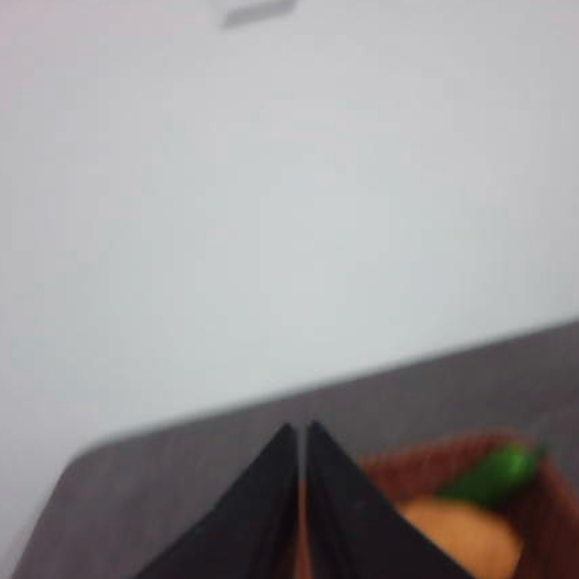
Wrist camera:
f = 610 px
Taking its longest dimension, the green pepper measures about 6.8cm.
